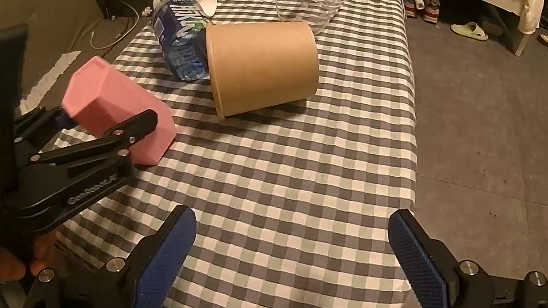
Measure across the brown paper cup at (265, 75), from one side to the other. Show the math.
True size ≈ 7.2 cm
Opposite edges: (257, 23), (270, 106)
Size in the image = sqrt((270 - 257)^2 + (106 - 23)^2) = 84 px
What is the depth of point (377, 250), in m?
0.181
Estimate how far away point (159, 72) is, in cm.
30.4
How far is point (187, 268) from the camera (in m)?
0.174
